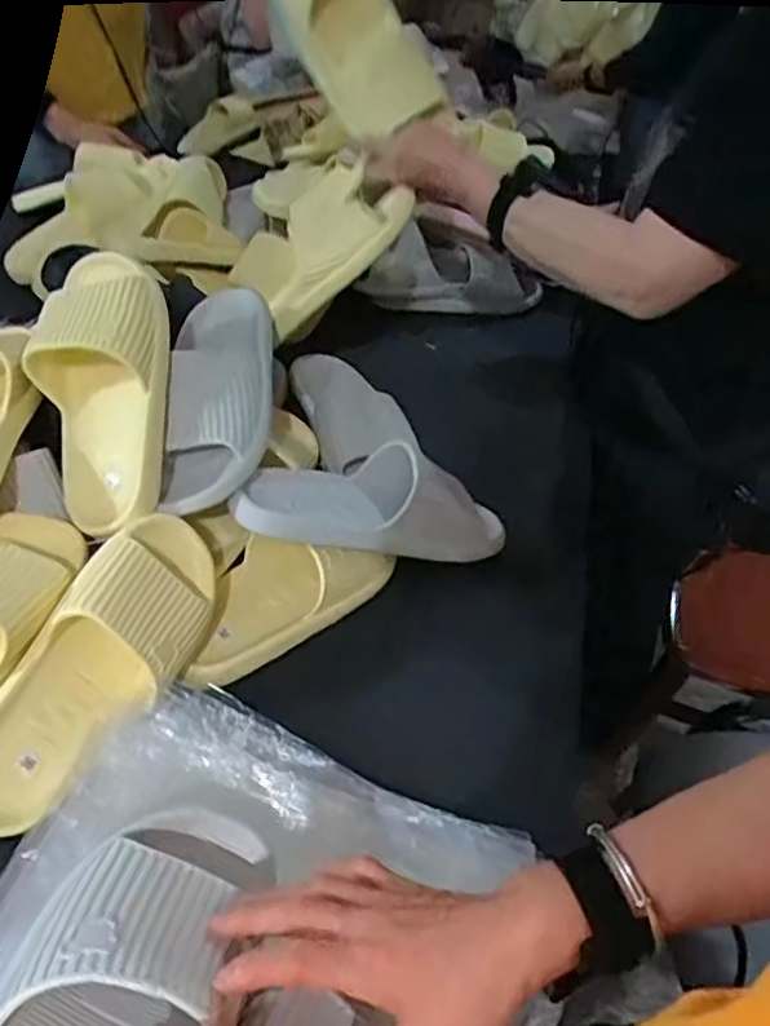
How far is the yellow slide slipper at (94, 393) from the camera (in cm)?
60.8
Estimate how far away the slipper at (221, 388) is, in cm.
69.1
